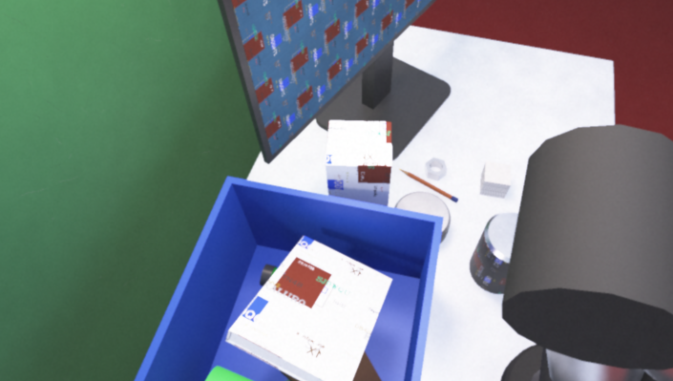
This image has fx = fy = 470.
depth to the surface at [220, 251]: 57.5 centimeters
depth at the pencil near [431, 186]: 74.4 centimeters
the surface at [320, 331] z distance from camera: 46.3 centimeters
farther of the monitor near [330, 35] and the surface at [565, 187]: The monitor near [330, 35]
